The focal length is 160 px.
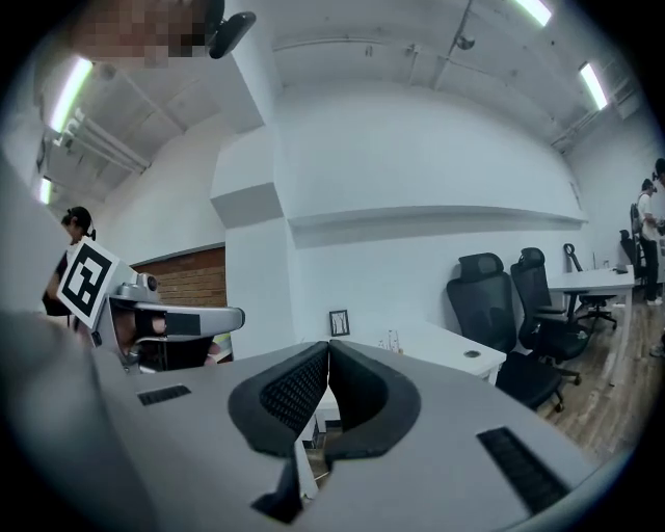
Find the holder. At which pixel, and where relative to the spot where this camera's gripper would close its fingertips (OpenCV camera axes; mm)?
(392, 341), offset (232, 235, 413)

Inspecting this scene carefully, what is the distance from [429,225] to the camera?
0.990 metres

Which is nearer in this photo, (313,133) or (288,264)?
(288,264)

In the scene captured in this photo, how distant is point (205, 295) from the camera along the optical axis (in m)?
1.028

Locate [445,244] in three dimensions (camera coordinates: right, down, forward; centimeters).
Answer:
(80.9, -12.7, 96.4)

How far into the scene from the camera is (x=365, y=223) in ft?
3.345

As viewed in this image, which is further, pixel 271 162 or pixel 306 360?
pixel 271 162

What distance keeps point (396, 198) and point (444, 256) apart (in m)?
0.528

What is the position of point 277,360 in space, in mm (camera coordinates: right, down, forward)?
(-27, 50, 70)

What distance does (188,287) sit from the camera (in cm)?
104.9

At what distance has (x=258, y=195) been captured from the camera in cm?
76.2

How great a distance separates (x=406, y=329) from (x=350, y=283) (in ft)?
1.468

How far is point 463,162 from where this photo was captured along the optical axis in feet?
2.847

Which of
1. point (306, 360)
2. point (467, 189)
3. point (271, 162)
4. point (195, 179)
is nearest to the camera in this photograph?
point (306, 360)

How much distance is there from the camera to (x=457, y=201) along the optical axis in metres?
0.834

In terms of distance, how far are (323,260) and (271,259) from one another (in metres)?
0.328

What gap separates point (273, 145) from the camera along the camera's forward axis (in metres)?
0.764

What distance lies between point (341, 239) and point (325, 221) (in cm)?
15.3
